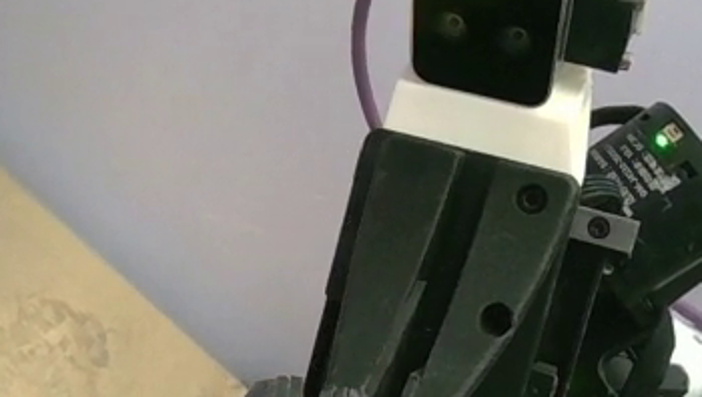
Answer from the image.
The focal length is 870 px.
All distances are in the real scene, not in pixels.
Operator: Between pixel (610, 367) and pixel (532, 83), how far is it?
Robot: 153 millimetres
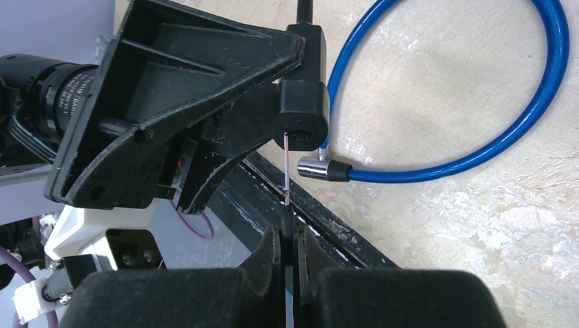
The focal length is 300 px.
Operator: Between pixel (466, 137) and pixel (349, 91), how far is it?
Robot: 122 millimetres
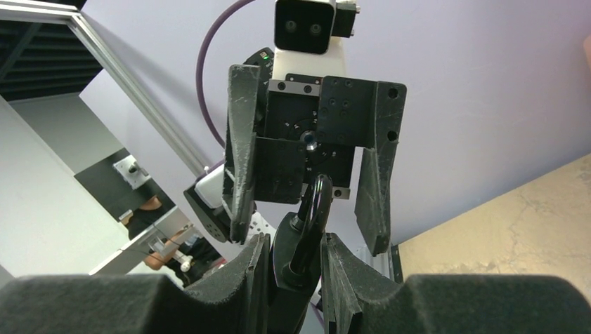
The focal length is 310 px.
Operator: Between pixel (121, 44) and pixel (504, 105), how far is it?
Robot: 897 millimetres
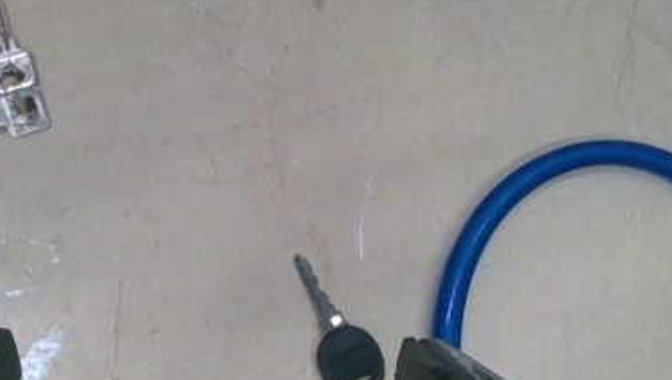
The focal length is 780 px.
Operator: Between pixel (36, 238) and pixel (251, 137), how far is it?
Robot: 99 millimetres
